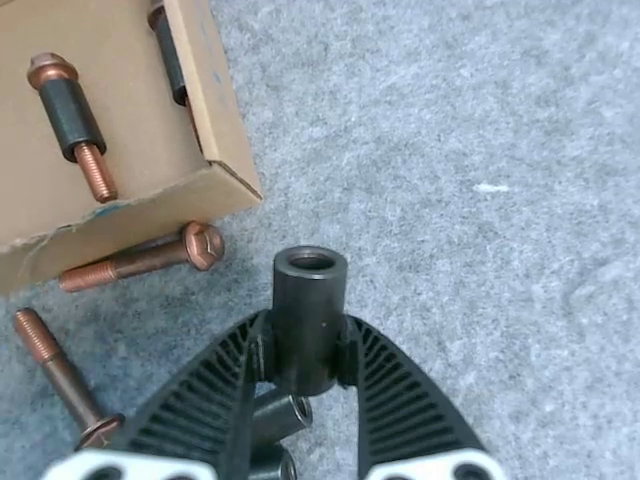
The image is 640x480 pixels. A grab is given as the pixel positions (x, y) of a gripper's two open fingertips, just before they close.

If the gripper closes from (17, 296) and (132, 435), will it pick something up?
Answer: No

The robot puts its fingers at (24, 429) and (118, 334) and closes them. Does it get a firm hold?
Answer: Yes

